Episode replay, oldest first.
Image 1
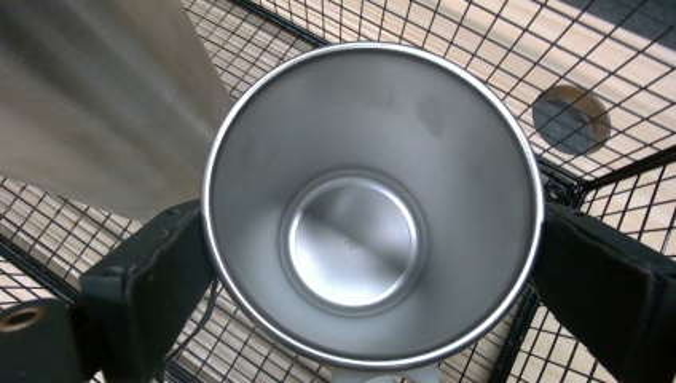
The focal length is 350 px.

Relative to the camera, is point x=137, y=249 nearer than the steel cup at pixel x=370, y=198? yes
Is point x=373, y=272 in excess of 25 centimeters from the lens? no
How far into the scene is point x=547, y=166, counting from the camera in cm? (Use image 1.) 20.8 centimeters
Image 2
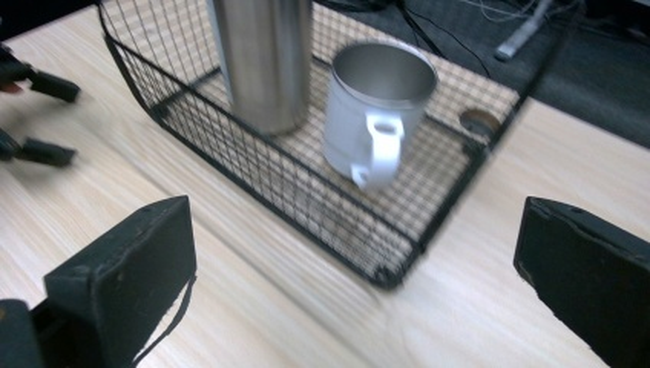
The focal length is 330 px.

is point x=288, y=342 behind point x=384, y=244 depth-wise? no
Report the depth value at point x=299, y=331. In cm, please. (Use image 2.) 25.5 centimeters
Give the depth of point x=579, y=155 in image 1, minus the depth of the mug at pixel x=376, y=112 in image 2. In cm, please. -5.1 centimeters
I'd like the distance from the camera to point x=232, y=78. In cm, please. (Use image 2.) 30.3 centimeters
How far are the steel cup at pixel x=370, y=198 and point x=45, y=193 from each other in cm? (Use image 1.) 19.5 centimeters
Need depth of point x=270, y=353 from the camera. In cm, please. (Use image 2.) 24.5 centimeters
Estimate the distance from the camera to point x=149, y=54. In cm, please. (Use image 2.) 43.6 centimeters
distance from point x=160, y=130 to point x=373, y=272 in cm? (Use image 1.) 8.8 centimeters
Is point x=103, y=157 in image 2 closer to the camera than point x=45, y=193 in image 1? no
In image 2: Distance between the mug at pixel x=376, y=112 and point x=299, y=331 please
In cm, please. 17.6 centimeters
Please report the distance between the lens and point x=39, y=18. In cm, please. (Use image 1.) 6.8 centimeters
